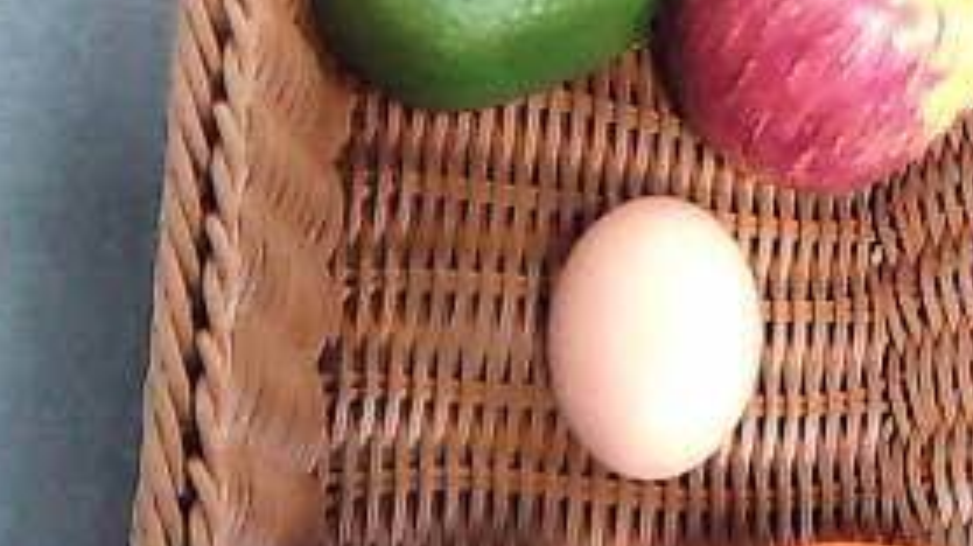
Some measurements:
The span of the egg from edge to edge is forty-two millimetres.
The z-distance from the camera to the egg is three hundred twelve millimetres.
